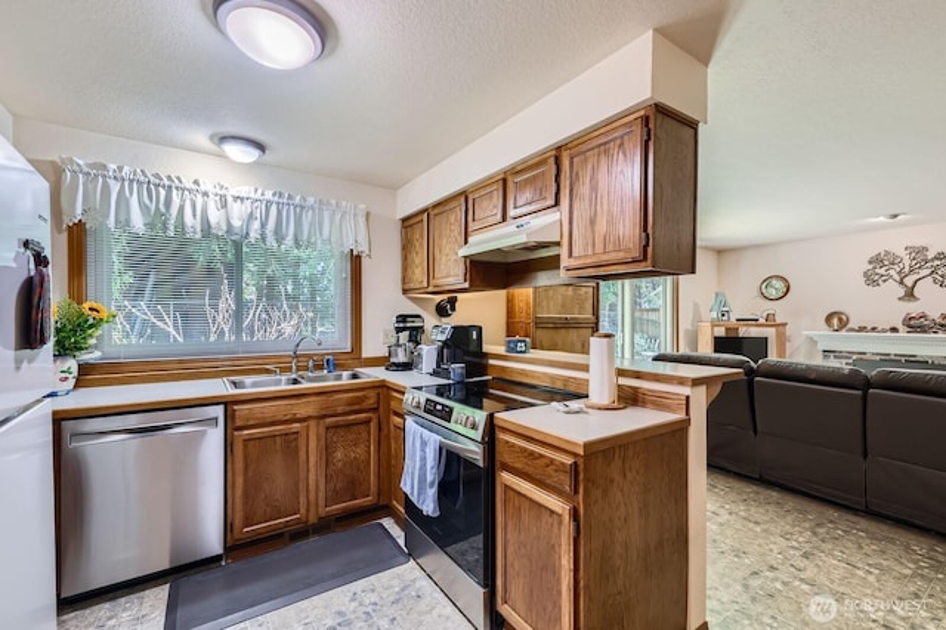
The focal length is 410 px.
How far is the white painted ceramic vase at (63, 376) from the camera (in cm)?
213.9
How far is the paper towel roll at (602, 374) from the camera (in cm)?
177.7
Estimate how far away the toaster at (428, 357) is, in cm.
297.5
